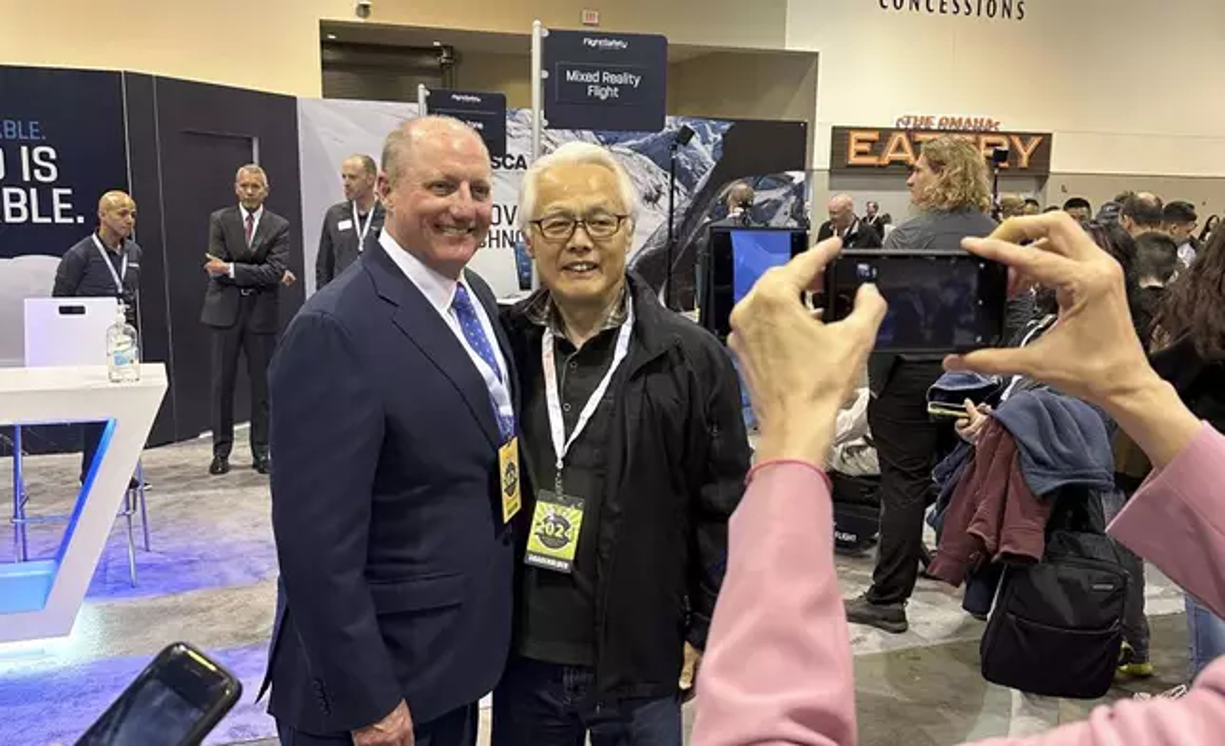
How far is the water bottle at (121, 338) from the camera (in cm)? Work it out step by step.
Endpoints: (120, 302), (124, 382)
Real size ≈ 28.8 cm
Size in the image = √((124 − 120)² + (382 − 302)²) = 80 px
Focal length ≈ 970 px
Depth = focal length × real size ÷ size in the image = 970 × 28.8 ÷ 80 = 349.2 cm
